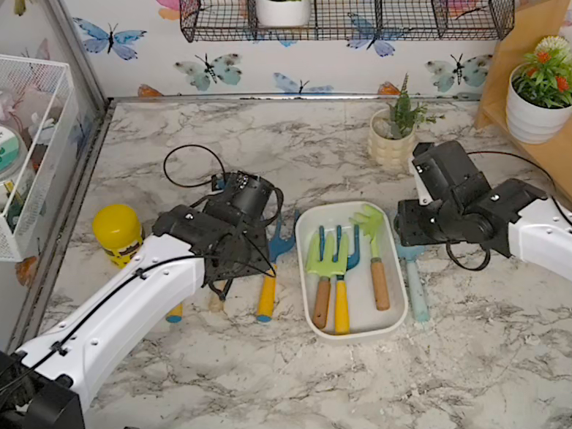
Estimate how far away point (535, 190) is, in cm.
62.4
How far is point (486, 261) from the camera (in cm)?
70.8
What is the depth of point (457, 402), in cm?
83.7
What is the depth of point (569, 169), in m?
1.024
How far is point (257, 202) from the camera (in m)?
0.681
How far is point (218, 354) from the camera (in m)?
0.883
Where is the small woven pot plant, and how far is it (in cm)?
(391, 131), 104.4 cm
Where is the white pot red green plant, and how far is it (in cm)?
(544, 88), 94.5 cm
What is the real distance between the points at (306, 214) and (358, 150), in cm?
23.0
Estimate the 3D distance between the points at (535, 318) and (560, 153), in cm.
32.0
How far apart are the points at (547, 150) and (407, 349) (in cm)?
46.8
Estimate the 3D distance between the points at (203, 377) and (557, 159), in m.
0.735
